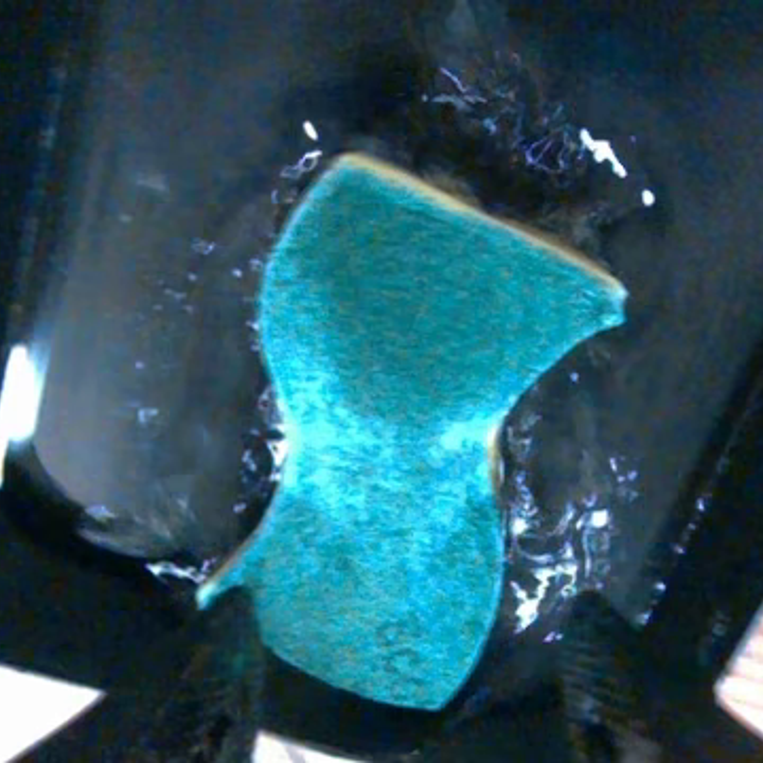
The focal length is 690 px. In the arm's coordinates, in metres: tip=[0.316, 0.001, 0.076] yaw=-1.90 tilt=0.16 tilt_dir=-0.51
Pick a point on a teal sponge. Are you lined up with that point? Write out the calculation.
Teal sponge: pixel (418, 424)
Going straight down, the gripper lands at: (400, 473)
Offset right in the picture ≈ 0.004 m
Offset up in the picture ≈ 0.011 m
Picture right, in the arm's axes = (cos(yaw), sin(yaw)) = (cos(-1.90), sin(-1.90)) = (-0.323, -0.946)
Picture up, in the arm's axes = (-sin(yaw), cos(yaw)) = (0.946, -0.323)
Move = offset right × picture right + offset up × picture up = 0.004 × (-0.323, -0.946) + 0.011 × (0.946, -0.323) = (0.009, -0.007) m
New position = tip + move = (0.316, 0.001) + (0.009, -0.007) = (0.325, -0.006) m
Distance to move = √(0.009² + (-0.007)²) = 0.011 m
Lined up (within 0.02 m)? 0.011 < 0.02, so yes
